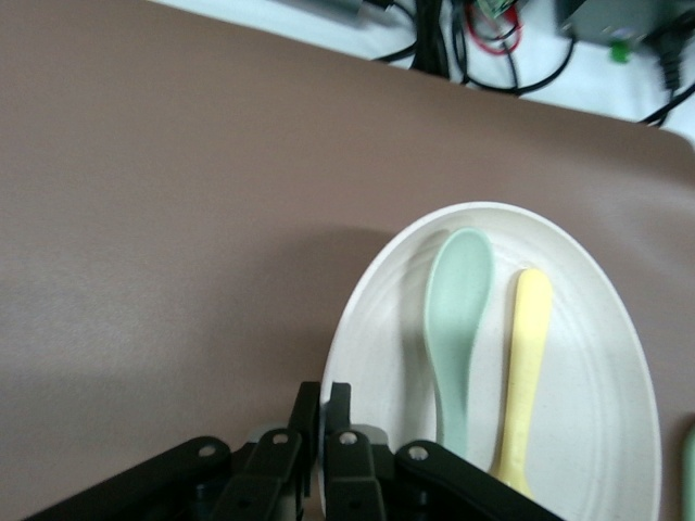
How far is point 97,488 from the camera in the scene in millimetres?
98

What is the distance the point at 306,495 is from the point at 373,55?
28.7 centimetres

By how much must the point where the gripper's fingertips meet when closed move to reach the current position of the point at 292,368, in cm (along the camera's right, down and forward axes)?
(-2.4, -0.1, 8.5)

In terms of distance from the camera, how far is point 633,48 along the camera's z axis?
0.359m

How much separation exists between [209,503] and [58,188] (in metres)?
0.212

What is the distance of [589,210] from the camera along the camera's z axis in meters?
0.316

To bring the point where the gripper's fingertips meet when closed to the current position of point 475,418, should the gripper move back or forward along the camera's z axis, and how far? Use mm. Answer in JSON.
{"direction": "forward", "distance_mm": 36}

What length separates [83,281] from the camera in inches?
9.14

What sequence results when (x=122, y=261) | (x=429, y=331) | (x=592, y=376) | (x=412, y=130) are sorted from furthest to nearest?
(x=412, y=130)
(x=122, y=261)
(x=592, y=376)
(x=429, y=331)

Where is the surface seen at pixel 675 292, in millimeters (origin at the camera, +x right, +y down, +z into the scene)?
(251, 21, 321)

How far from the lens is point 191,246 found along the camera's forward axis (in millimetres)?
249

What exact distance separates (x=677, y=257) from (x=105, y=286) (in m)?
0.403

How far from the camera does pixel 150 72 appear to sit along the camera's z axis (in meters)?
0.260

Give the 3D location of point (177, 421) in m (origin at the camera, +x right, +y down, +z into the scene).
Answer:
(-0.096, 0.086, 0.231)

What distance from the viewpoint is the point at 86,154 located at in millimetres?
244

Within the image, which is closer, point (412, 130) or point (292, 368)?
point (292, 368)

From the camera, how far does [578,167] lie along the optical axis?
1.048 feet

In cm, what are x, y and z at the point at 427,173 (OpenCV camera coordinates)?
(5.3, -6.4, 29.1)

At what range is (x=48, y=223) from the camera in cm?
23.3

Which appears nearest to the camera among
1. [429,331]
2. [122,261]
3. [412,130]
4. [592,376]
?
[429,331]

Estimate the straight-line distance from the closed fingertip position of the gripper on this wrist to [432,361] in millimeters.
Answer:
51

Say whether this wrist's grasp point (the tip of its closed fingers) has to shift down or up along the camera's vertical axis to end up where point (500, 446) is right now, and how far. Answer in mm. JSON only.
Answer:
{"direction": "down", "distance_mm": 26}

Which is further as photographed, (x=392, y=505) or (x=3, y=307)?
(x=3, y=307)

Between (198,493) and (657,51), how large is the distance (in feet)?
1.472

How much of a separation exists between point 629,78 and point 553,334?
276mm

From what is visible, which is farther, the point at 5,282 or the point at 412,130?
the point at 412,130

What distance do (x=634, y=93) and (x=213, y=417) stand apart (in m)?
0.414
